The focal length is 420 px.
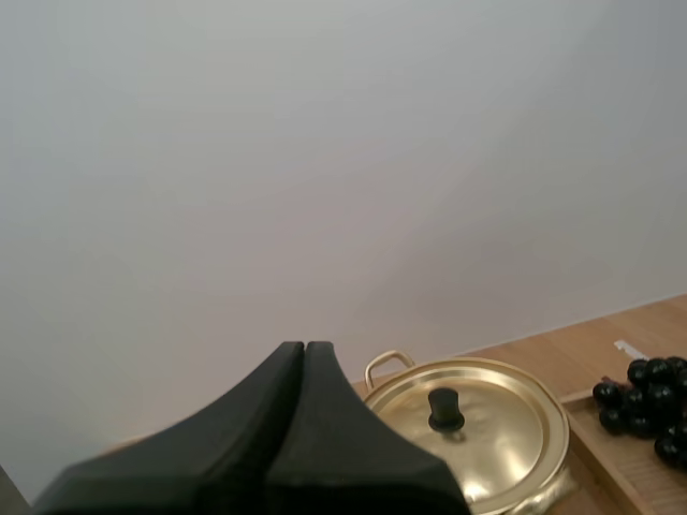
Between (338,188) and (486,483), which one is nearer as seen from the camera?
(486,483)

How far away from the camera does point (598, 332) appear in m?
0.523

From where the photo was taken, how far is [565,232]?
507 mm

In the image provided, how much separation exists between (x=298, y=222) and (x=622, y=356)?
1.298 ft

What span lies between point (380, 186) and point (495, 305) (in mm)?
213

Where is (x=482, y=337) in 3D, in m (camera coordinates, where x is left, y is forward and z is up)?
(-0.173, 0.539, -0.111)

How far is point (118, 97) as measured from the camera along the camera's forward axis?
16.42 inches

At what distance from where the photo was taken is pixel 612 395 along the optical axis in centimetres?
36.3

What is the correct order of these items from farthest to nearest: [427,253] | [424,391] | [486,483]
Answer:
[427,253]
[424,391]
[486,483]

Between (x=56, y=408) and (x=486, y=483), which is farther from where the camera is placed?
(x=56, y=408)

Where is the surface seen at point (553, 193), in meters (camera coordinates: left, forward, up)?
(-0.241, 0.492, 0.068)

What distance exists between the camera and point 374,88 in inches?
17.35

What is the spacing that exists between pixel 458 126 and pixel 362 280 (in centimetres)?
20.7

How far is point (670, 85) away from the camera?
0.467 meters

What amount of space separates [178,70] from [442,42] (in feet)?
0.885

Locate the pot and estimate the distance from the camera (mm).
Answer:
[472, 435], 321 mm

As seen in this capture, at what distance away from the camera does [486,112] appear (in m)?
0.458

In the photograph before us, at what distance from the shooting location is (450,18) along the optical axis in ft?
1.393
